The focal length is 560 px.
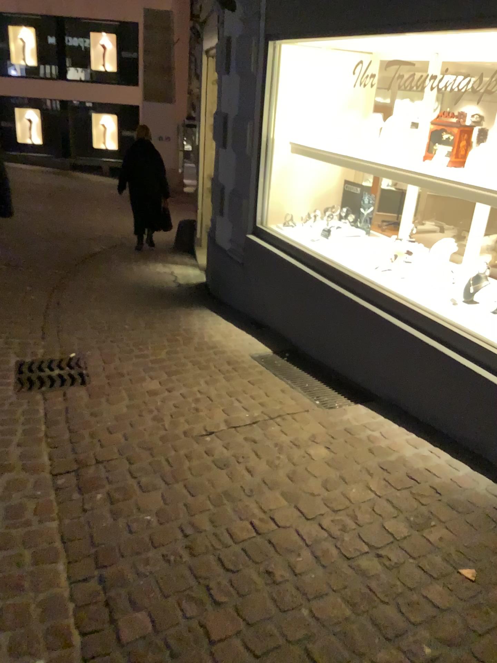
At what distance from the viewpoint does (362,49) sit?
11.2 feet

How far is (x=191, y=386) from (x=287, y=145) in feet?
6.62

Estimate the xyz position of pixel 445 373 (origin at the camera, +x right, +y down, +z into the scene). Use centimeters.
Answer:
(89, 22, 250)

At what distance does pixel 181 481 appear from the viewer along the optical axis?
85.7 inches

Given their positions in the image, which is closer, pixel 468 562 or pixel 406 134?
pixel 468 562

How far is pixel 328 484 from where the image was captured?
2.16m

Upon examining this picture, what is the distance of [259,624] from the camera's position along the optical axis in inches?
60.2

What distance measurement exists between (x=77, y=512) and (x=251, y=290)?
8.25 ft

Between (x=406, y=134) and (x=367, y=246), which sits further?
(x=367, y=246)

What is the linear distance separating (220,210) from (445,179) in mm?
2334

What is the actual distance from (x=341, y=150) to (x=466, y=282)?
1203 mm

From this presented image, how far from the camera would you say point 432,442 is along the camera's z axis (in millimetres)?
2539

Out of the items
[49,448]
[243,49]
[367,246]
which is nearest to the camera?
[49,448]

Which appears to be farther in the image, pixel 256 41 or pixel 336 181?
pixel 336 181

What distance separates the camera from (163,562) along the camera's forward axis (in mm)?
1761

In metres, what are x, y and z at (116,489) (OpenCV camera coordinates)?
(-0.50, 0.63, 2.13)

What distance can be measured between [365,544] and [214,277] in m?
3.35

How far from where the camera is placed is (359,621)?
60.5 inches

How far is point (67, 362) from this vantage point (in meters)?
3.32

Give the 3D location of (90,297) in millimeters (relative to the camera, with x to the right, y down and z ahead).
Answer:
(-1301, -219, 4602)

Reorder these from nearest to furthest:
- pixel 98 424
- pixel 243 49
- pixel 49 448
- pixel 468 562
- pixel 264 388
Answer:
pixel 468 562
pixel 49 448
pixel 98 424
pixel 264 388
pixel 243 49

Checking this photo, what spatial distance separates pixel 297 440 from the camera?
2.48 meters

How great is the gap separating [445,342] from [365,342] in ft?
1.74
